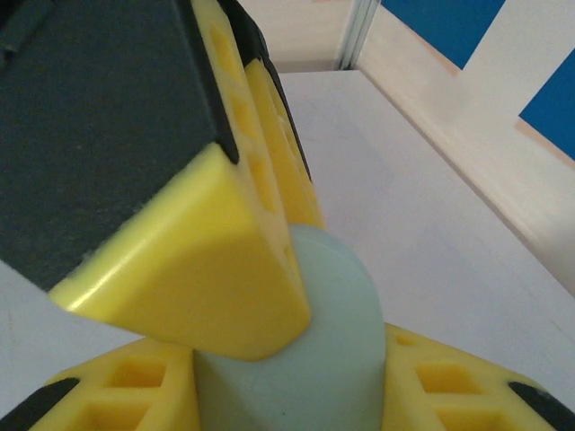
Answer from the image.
how much behind pixel (406, 191) is pixel (379, 127) 10.2 centimeters
Give me the range from the camera to pixel (563, 273). 50.6 centimeters
I want to know how far pixel (356, 337) is from the camera. 7.5 centimeters
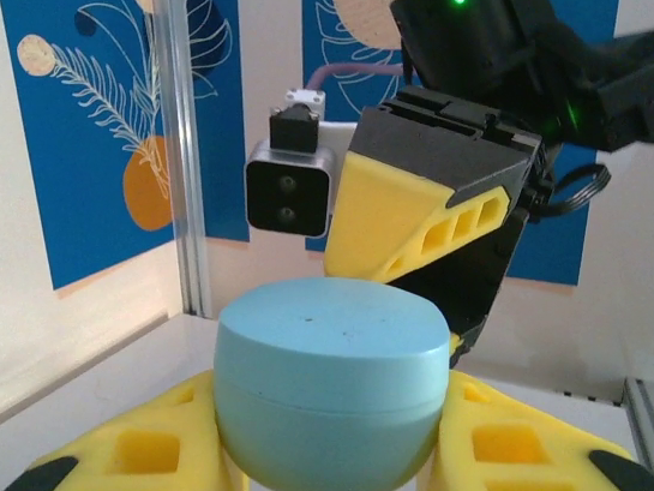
how much behind pixel (321, 439) is pixel (441, 277) 14.5 centimeters
Give me the range from the camera to pixel (291, 87). 73.8 centimeters
I want to know how far pixel (425, 202) is from the camera. 12.8 centimeters
